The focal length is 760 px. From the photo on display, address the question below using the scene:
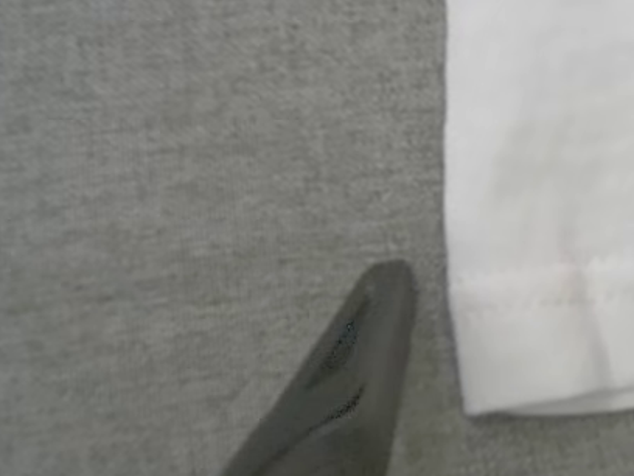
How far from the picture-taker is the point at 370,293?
9.5cm

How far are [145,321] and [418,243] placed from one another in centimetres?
3.6

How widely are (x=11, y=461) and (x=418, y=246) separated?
2.19 inches

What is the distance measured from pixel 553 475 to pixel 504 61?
0.057m

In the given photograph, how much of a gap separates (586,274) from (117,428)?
62 millimetres

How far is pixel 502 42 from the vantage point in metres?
0.104

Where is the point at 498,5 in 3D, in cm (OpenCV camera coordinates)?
(2.5, -3.3, 10.5)

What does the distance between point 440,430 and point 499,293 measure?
19mm

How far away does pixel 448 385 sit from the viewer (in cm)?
10.0

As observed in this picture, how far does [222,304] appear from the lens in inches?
4.17

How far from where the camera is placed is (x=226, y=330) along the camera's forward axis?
4.14 inches

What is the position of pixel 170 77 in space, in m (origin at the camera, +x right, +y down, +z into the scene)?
(-0.019, -0.022, 0.113)

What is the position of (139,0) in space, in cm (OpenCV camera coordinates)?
(-2.4, -3.3, 11.6)

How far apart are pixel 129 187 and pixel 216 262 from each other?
0.60 inches

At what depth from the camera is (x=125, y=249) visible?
0.109 m

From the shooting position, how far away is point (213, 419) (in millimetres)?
104

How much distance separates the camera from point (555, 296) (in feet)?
0.316

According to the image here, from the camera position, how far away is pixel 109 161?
11.2cm
